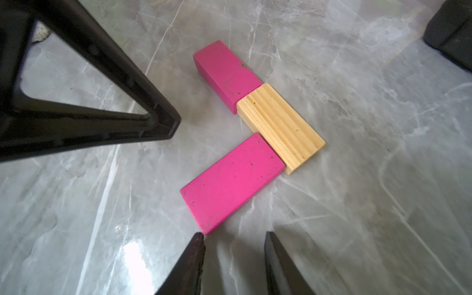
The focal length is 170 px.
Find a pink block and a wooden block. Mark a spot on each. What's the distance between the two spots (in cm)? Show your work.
Pink block: at (217, 193), depth ≈ 9.7 cm
Wooden block: at (269, 116), depth ≈ 11.5 cm
Difference in the image plane ≈ 5.7 cm
Depth difference = 11.5 − 9.7 = 1.8 cm
Total distance = √(difference in the image plane² + depth difference²) = √(5.7² + 1.8²) = 6.0 cm
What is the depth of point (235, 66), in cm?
13.3
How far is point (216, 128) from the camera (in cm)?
13.0
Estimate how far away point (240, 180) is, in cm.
9.9
